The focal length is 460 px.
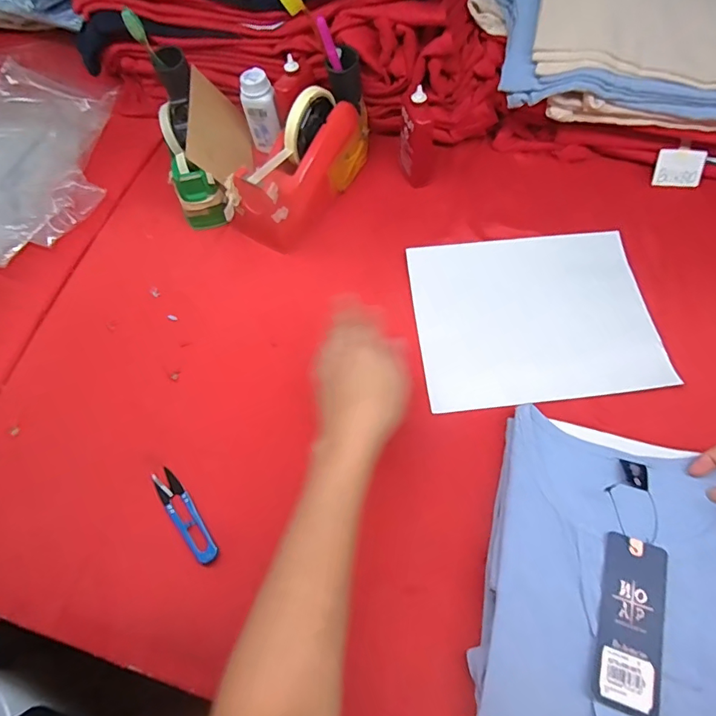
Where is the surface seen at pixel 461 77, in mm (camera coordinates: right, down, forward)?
(126, -343, 565)

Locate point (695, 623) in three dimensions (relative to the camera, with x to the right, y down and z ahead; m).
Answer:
(0.256, 0.202, 0.351)

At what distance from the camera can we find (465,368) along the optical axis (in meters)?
0.502

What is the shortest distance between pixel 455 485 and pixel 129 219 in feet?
1.710

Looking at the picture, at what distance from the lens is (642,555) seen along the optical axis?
1.234ft

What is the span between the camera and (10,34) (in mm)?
791

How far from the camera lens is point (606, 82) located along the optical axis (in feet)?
1.653

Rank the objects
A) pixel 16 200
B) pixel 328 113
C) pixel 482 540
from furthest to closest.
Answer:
pixel 16 200 > pixel 328 113 > pixel 482 540

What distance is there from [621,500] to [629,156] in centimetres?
43.7

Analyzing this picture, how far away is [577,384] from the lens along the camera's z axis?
48.6 centimetres

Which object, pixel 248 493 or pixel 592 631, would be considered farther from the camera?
pixel 248 493

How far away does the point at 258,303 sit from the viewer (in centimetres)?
53.5

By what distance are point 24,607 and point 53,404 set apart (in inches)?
7.84

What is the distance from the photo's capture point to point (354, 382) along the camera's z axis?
0.392 metres

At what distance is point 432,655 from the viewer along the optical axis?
15.38 inches

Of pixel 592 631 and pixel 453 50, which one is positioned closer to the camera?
pixel 592 631

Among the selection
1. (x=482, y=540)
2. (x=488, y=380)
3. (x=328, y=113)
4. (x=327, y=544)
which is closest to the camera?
(x=327, y=544)

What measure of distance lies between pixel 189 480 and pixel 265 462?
0.244ft

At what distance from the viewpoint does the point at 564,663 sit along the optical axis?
1.142 feet

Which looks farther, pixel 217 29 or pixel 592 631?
pixel 217 29

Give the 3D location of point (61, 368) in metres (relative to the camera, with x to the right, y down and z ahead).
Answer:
(-0.336, 0.012, 0.523)

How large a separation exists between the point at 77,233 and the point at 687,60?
2.420ft

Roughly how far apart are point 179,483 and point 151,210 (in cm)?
36.5
